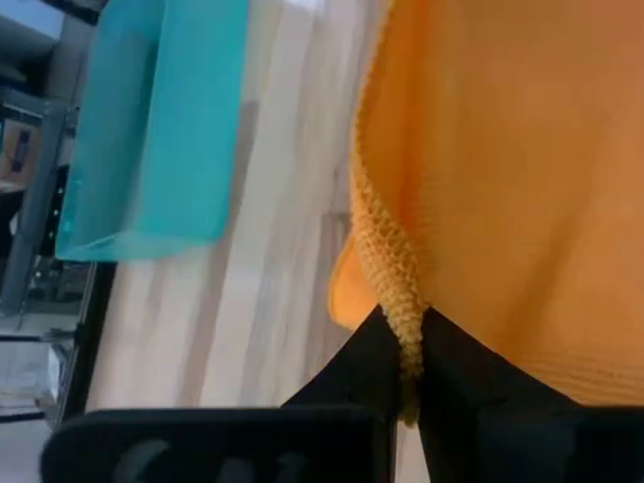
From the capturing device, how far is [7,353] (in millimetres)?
3015

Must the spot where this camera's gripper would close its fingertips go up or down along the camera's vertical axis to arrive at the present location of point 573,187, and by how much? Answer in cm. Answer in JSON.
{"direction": "up", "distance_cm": 4.0}

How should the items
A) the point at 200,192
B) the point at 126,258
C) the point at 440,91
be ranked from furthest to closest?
the point at 126,258 > the point at 200,192 > the point at 440,91

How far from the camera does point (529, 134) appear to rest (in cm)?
16.2

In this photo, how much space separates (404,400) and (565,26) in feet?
0.519

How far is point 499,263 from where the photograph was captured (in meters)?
0.155

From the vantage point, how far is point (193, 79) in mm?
329

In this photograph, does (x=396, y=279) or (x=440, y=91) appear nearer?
(x=396, y=279)

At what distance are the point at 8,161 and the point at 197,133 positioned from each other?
9.498 feet

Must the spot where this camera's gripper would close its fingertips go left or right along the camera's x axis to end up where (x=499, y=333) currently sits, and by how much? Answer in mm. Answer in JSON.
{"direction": "right", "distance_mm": 44}

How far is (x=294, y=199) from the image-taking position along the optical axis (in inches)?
10.98

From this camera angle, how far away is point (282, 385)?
0.254 meters

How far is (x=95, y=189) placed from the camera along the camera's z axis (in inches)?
17.35

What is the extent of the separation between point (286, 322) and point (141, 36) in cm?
37.9

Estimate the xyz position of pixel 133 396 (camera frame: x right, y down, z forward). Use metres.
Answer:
(-0.168, 0.139, 0.402)

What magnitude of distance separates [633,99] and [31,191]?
2950 millimetres

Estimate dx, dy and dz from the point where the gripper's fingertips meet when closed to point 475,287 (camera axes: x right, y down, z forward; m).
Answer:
(0.037, -0.003, 0.048)

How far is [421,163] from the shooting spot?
169 millimetres

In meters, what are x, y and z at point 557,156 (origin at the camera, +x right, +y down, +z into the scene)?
(0.088, -0.032, 0.154)

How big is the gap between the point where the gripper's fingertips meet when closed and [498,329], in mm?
62

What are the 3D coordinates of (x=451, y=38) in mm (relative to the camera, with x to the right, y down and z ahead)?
(56, -87, 182)

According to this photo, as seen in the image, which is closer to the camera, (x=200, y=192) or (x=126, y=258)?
(x=200, y=192)

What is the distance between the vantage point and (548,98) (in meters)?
0.161

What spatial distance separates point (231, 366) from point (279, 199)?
4.60 inches

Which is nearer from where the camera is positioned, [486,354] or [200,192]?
[486,354]

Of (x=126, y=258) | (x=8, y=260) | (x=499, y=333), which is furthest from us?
(x=8, y=260)

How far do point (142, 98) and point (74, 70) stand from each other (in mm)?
4262
